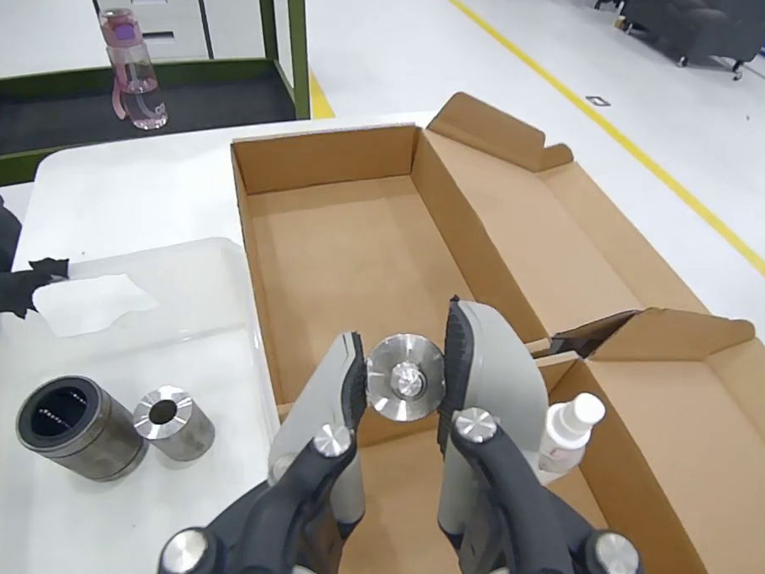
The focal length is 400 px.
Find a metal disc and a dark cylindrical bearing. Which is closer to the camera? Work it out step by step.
Metal disc: at (406, 385), depth ~ 12.2 cm
Dark cylindrical bearing: at (75, 428), depth ~ 23.8 cm
Depths: 12.2 < 23.8
Answer: metal disc
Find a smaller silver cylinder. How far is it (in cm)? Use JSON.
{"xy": [171, 422], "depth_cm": 26.6}
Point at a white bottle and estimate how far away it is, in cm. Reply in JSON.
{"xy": [568, 431], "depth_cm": 20.9}
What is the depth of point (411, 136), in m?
0.478
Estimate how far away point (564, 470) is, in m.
0.232
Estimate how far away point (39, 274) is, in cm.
26.2
